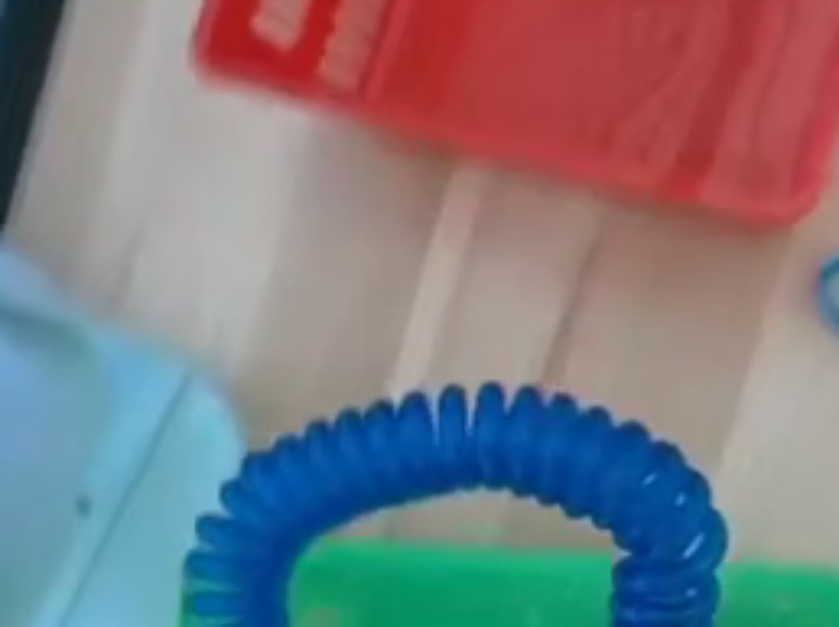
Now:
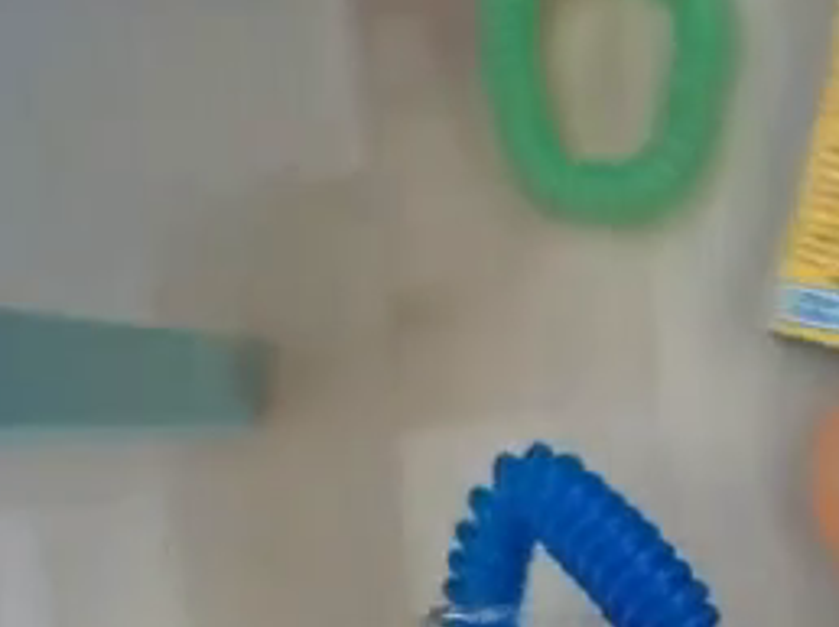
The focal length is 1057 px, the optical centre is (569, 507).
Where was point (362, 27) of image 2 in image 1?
out of view
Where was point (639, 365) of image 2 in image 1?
out of view
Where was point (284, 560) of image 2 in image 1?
out of view
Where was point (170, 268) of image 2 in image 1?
out of view
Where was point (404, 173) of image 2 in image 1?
out of view
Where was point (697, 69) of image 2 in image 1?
out of view
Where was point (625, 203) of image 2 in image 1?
out of view
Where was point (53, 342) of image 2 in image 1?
out of view
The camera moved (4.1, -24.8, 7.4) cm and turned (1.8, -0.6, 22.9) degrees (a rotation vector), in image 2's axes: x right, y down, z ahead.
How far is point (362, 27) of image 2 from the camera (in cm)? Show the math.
In image 1: out of view, so can't triangulate
Depth by eye ≈ 18.4 cm
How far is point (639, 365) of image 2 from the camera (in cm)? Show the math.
In image 1: out of view, so can't triangulate
Depth by eye ≈ 17.3 cm
